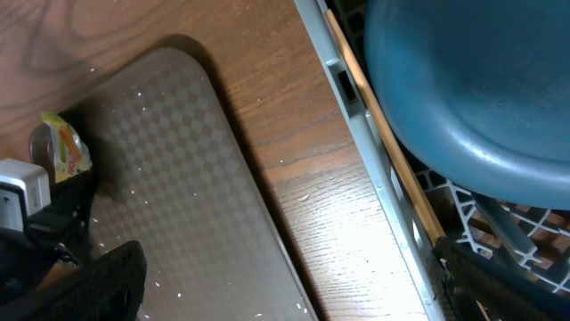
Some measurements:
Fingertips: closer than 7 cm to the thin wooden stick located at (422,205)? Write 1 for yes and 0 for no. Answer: 0
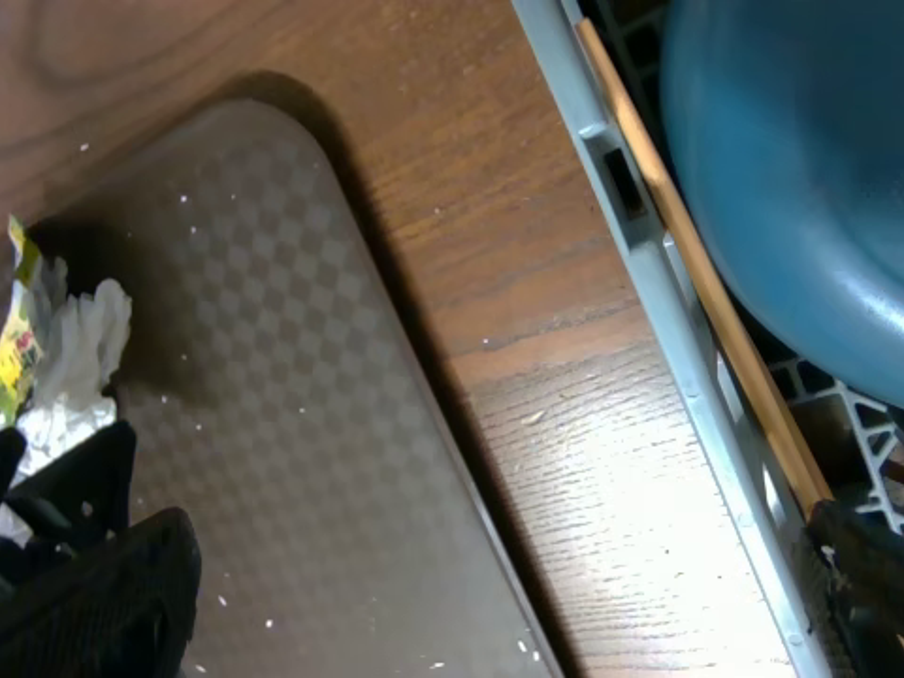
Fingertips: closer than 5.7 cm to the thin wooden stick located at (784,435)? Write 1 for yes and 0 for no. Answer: 0
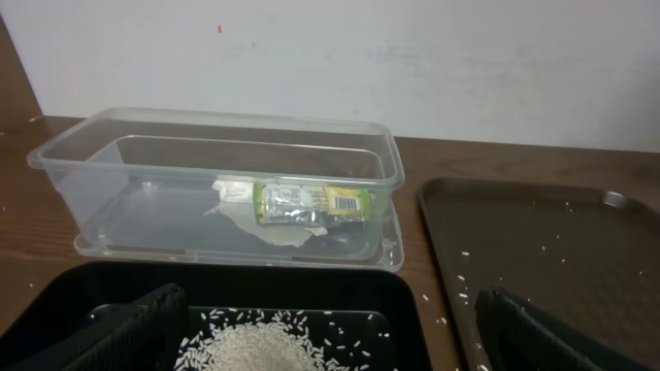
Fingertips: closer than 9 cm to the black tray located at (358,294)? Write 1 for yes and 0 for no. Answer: 0
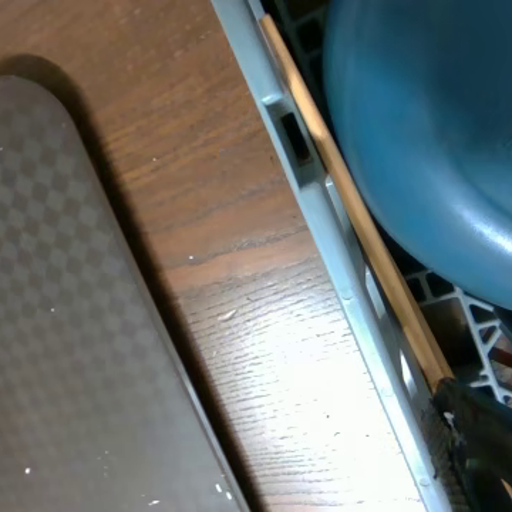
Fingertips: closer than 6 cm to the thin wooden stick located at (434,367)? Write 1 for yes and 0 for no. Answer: 0
